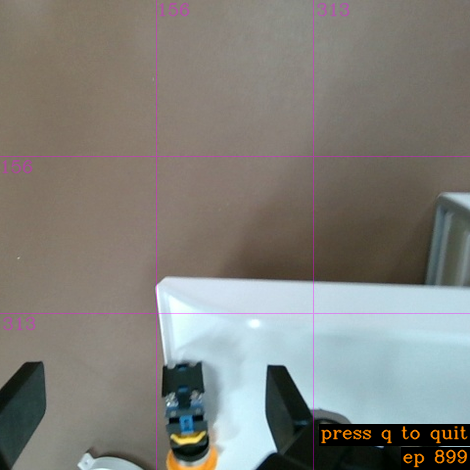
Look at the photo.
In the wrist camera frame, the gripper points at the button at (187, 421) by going down.
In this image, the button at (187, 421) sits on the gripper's right.
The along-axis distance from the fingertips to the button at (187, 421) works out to 9.1 cm.
